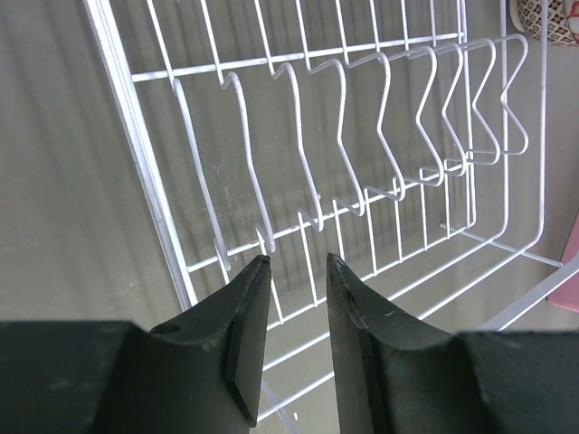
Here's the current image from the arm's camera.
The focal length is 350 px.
The straight-line distance between the gripper tips and the dish rack at 453,166 is 10.3 in.
